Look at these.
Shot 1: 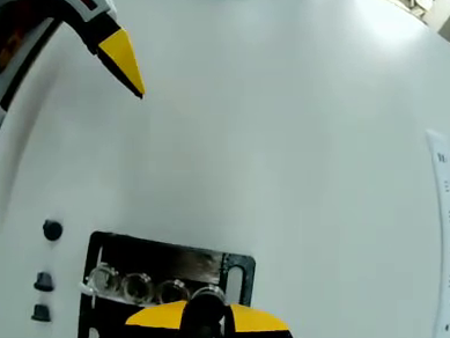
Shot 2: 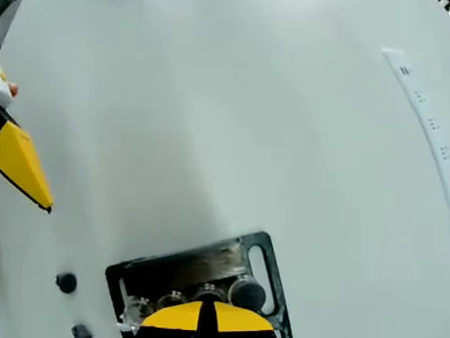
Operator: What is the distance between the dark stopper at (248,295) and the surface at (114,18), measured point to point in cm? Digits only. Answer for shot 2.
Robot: 33.7
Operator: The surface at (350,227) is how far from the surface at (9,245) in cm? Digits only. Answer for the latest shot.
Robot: 33.3
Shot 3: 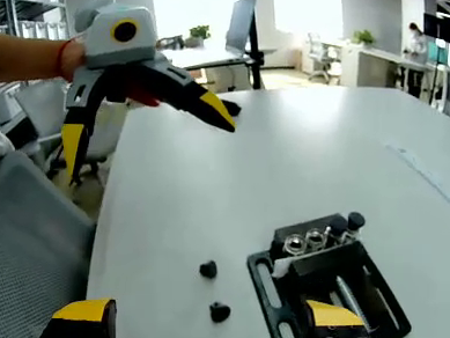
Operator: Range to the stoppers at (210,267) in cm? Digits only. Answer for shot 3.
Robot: 23.3
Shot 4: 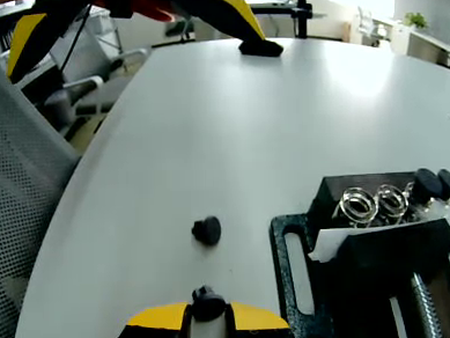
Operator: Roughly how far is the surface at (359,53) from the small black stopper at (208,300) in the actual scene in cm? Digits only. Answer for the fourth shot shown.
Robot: 68.5
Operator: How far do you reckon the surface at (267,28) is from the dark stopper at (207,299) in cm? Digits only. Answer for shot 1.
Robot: 32.4
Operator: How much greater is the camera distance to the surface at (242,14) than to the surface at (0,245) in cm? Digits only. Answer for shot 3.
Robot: 64.5
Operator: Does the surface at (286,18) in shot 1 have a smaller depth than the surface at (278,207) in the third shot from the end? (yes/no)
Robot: no
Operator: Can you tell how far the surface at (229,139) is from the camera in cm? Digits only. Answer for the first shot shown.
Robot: 22.4
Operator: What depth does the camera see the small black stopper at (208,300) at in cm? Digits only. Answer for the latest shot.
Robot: 11.1
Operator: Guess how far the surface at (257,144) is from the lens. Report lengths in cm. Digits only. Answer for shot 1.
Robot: 22.5
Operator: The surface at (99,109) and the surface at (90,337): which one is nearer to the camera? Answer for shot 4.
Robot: surface at (90,337)
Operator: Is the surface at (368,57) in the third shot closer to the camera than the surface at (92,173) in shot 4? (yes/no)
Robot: no
